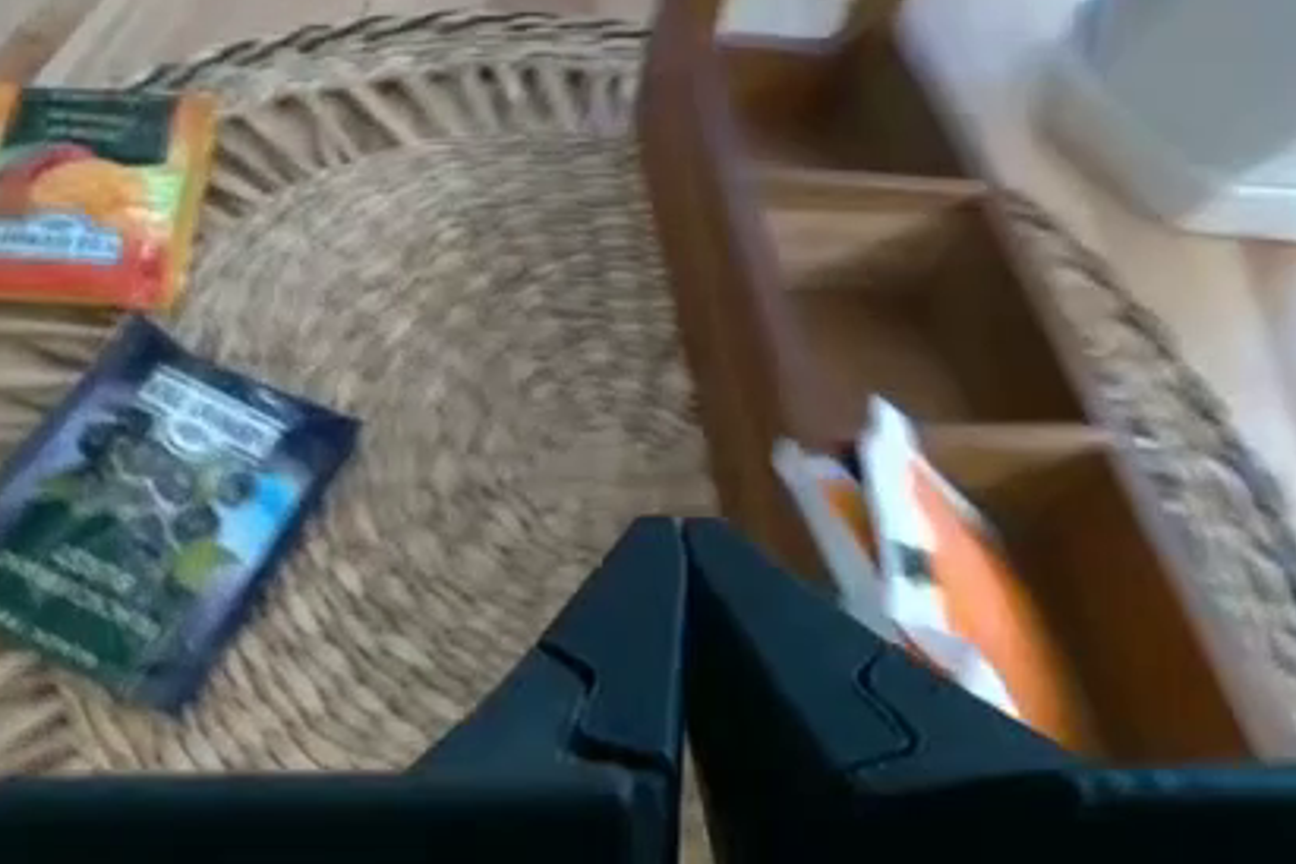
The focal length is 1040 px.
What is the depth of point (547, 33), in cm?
35.2
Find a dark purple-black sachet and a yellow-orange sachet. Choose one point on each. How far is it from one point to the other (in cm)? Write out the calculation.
Dark purple-black sachet: pixel (137, 512), depth ≈ 21.2 cm
Yellow-orange sachet: pixel (58, 187), depth ≈ 26.2 cm
Offset in the image plane ≈ 8.7 cm
Depth offset = 26.2 - 21.2 = 5.0 cm
Distance = √(offset in the image plane² + depth offset²) = √(8.7² + 5.0²) = 10.0 cm
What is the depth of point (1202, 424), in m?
0.30
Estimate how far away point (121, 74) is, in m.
0.31
